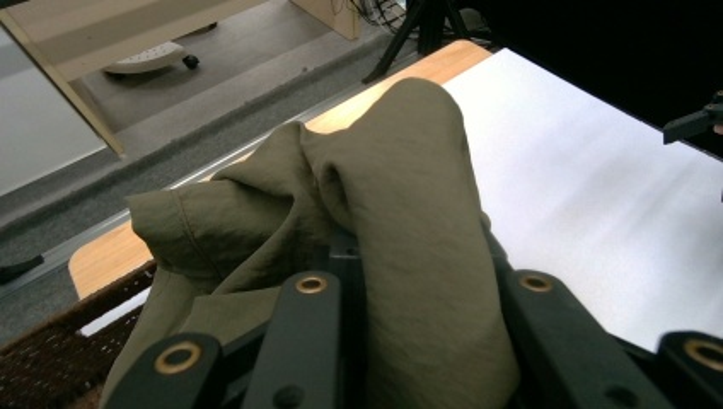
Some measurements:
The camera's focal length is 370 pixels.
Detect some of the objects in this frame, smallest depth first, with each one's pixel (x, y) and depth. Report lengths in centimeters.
1. brown wicker basket: [52, 365]; 33.8 cm
2. white office chair base: [167, 53]; 161.3 cm

